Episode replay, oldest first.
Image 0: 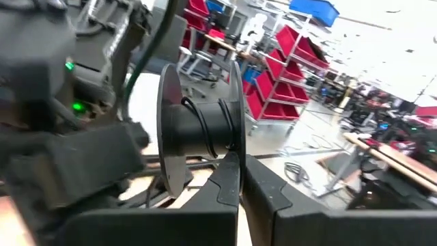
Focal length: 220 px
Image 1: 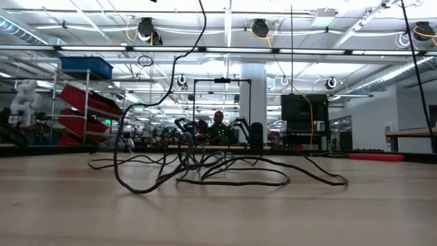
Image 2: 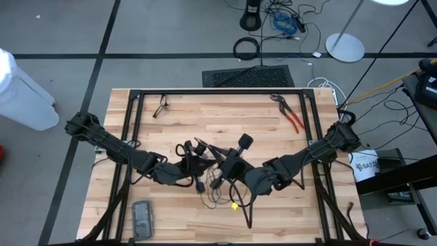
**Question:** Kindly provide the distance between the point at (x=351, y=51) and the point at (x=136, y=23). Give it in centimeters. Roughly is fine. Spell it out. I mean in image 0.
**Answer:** Five hundred thirty-one centimetres

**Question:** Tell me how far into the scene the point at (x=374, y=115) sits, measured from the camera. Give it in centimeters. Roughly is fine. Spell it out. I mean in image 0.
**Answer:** Four hundred eighty-two centimetres

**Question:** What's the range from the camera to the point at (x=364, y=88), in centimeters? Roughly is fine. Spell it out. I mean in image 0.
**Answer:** Four hundred ninety-two centimetres

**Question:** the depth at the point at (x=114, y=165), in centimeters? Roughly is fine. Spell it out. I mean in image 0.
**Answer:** Twelve centimetres

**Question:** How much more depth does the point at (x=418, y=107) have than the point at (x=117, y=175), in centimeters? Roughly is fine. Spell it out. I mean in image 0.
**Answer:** Three hundred ninety-five centimetres

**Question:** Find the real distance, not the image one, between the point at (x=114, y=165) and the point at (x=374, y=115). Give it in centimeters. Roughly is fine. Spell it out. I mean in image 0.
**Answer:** Five hundred eighty-four centimetres

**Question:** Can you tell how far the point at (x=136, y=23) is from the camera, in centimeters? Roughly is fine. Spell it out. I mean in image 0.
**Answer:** Thirty-nine centimetres

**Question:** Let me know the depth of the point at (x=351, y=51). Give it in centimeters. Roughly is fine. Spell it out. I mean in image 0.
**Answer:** Four hundred sixty-one centimetres

